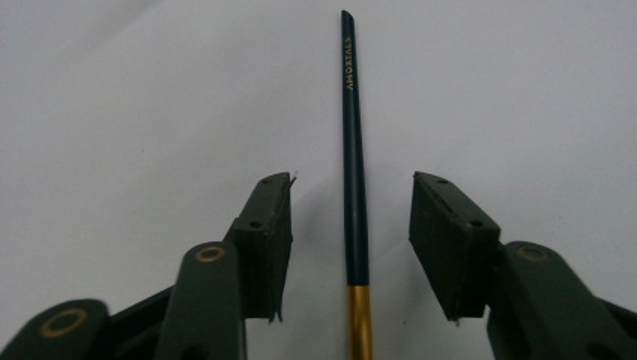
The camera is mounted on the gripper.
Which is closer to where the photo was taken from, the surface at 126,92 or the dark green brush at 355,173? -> The dark green brush at 355,173.
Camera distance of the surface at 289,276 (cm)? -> About 12.0 centimetres.
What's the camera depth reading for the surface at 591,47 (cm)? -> About 12.5 centimetres.
